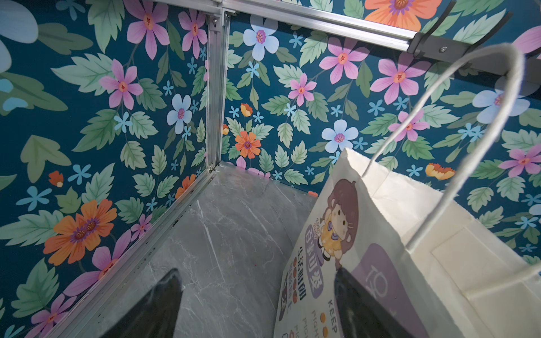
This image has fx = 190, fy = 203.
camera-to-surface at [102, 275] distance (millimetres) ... 365
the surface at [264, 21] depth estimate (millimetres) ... 421
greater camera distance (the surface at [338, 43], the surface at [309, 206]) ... surface at [309, 206]
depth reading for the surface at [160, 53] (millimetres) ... 340
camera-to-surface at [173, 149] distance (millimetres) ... 463
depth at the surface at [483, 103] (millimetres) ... 378
